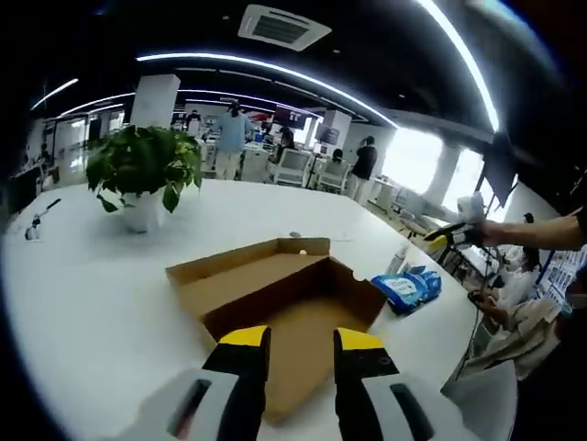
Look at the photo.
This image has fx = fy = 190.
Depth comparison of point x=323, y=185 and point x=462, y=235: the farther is point x=323, y=185.
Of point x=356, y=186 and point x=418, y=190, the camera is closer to point x=356, y=186.
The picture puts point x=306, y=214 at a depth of 0.8m.
